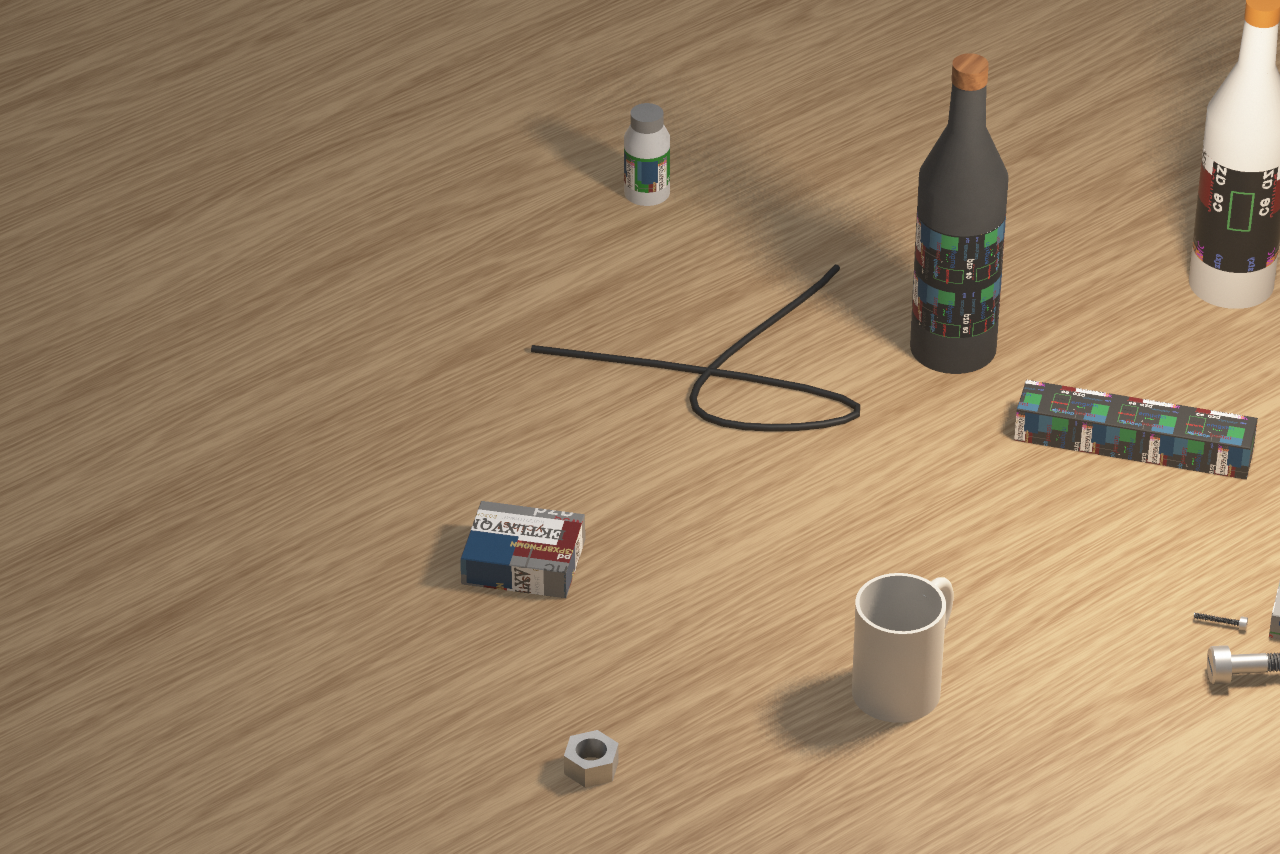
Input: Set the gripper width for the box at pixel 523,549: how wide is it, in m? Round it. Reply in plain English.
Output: For the box at pixel 523,549, the width is 0.1 m.
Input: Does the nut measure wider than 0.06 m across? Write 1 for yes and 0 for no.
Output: 0
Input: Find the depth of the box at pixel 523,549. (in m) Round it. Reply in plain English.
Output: The range from the camera to the box at pixel 523,549 is 3.3 m.
